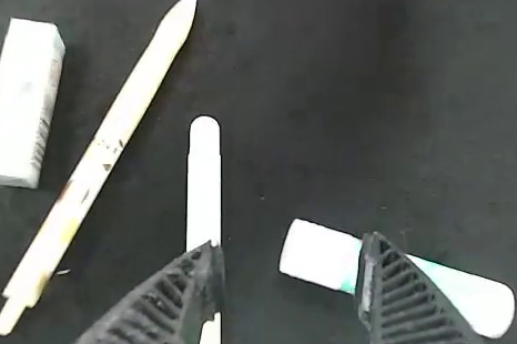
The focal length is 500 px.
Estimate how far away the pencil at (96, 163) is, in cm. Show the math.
True size ≈ 1.1 cm
Edges: (83, 156), (110, 172)
Size in the image = √((110 - 83)² + (172 - 156)²) = 31 px
Depth = focal length × true size / size in the image = 500 × 1.1 / 31 = 17.7 cm
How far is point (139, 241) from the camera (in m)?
0.189
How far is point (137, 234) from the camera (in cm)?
19.0
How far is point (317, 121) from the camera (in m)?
0.212
